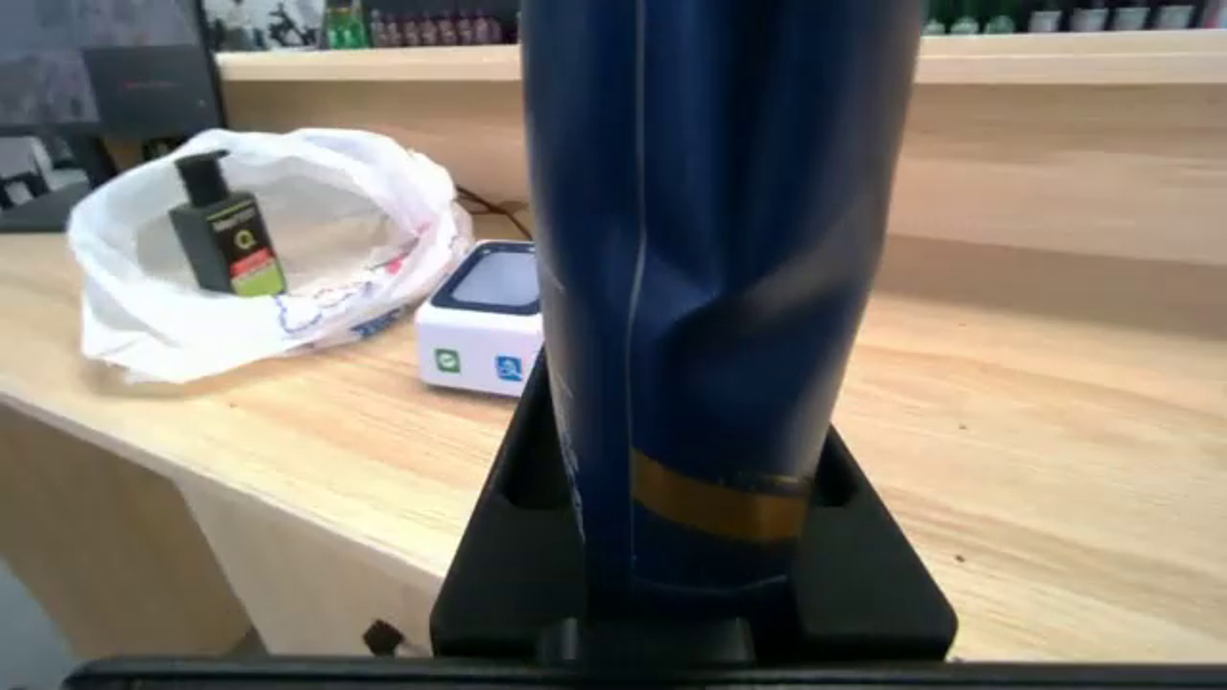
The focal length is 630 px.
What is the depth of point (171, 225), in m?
0.56
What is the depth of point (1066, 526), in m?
0.30
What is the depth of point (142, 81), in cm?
79.0
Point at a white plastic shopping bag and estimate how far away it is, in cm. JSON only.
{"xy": [369, 223], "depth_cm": 67.5}
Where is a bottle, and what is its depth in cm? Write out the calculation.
Position in the image: (219, 221)
Edge pixels: (180, 244), (259, 214)
Span in pixels = √((259 - 180)² + (244 - 214)²) = 85 px
Actual span ≈ 7.0 cm
Distance = focal length · actual span / span in pixels = 630 · 7.0 / 85 = 51.9 cm
